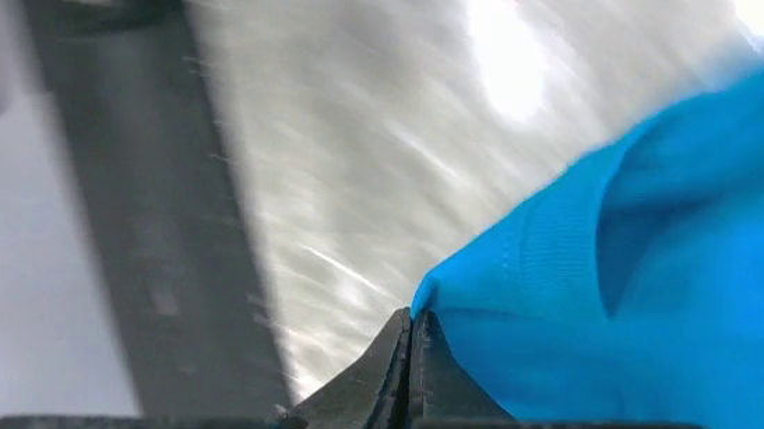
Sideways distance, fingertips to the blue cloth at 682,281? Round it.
9 centimetres right
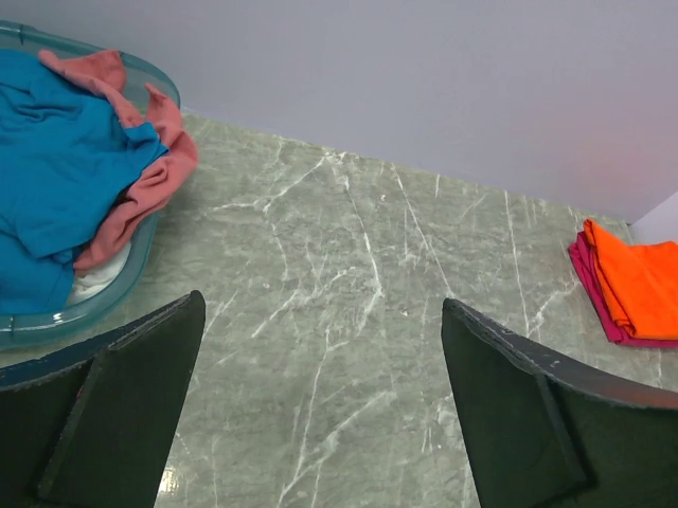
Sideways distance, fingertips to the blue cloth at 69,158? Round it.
23 centimetres left
